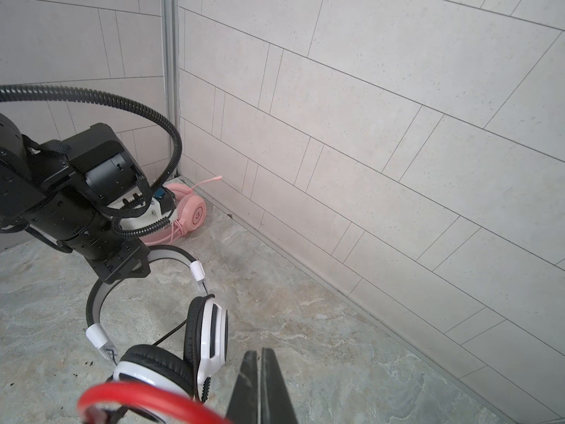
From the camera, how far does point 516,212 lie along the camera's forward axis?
44.7 cm

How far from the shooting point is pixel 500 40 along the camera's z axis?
0.384m

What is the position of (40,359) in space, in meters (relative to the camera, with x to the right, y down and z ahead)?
(-0.440, 0.250, 0.373)

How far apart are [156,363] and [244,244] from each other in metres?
0.468

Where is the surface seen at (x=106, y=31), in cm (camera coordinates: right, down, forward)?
(-41.6, -39.7, 54.9)

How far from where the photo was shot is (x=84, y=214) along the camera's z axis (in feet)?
0.836

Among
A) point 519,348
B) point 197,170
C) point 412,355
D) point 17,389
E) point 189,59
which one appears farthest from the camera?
point 197,170

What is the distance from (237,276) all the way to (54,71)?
1.984 feet

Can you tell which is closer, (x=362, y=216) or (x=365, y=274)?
(x=362, y=216)

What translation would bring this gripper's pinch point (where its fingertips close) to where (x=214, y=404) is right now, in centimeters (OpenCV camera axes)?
(-11.5, 27.8, 32.1)

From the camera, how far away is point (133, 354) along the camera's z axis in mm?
253

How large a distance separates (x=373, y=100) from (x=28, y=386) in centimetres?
78.0

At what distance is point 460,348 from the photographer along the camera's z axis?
59.3 centimetres

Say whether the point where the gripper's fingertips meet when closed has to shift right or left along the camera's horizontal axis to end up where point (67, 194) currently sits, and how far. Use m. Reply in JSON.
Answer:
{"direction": "left", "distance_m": 0.219}

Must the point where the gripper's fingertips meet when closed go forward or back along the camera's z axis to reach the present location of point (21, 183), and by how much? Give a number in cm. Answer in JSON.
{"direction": "forward", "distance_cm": 9.5}

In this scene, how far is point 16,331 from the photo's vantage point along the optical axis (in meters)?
0.389

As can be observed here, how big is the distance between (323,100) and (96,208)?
46.4 cm

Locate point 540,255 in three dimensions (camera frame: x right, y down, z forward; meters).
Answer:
(0.438, 0.072, 0.452)

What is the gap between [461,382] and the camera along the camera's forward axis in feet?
2.010

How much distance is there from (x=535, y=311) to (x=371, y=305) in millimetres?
306

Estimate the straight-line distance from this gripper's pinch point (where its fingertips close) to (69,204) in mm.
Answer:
273

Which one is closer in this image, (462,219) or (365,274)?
(462,219)

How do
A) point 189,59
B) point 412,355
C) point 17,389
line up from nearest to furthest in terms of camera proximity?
point 17,389 → point 412,355 → point 189,59

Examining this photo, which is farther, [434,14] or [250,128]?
[250,128]

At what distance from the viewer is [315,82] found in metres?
0.531

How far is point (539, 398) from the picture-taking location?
0.541m

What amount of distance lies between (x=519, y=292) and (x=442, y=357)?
24.6cm
